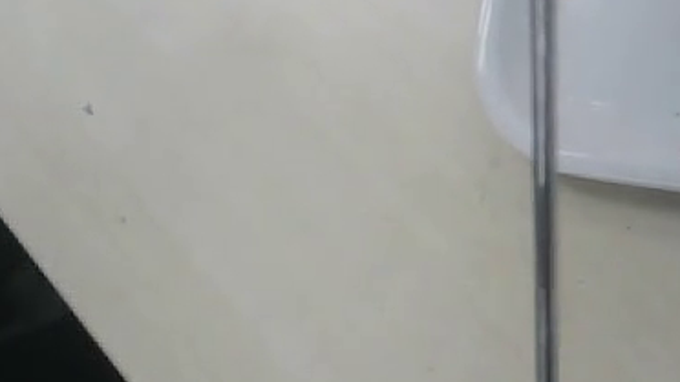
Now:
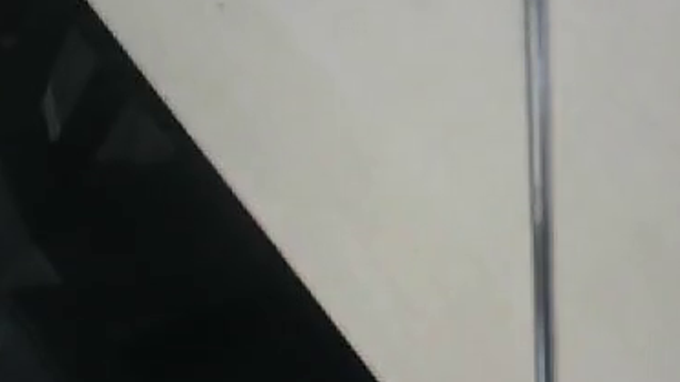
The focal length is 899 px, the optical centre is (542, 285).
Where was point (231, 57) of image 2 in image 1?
[129, 267]
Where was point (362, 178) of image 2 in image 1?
[250, 378]
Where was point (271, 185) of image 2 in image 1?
out of view
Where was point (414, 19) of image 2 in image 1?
[296, 241]
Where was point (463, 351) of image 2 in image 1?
out of view
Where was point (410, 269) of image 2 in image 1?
out of view
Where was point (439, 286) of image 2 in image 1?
out of view
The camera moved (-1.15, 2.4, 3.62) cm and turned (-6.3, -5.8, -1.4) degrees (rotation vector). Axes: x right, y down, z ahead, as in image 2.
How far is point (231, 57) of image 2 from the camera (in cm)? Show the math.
In image 1: (129, 267)
Lens distortion: small
Corrected for the turn = (129, 267) rotated by (6.3, 5.8, 1.4) degrees = (233, 161)
Shift in y = 161 − 57 = 104 px
Pixels from centre = 161 − 285 = -124 px
Depth = (focal length × move down − pixels from centre × move ahead) / shift = (899 × 2.4 − (-124) × 3.62) / 104 = (2157.6 − (-448.88)) / 104 = 2606.48 / 104 = 25.1 cm
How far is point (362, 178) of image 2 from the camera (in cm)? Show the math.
In image 1: (250, 378)
Lens distortion: small
Corrected for the turn = (250, 378) rotated by (6.3, 5.8, 1.4) degrees = (348, 272)
Shift in y = 272 − 178 = 94 px
Pixels from centre = 272 − 285 = -13 px
Depth = (focal length × move down − pixels from centre × move ahead) / shift = (899 × 2.4 − (-13) × 3.62) / 94 = (2157.6 − (-47.06)) / 94 = 2204.66 / 94 = 23.5 cm
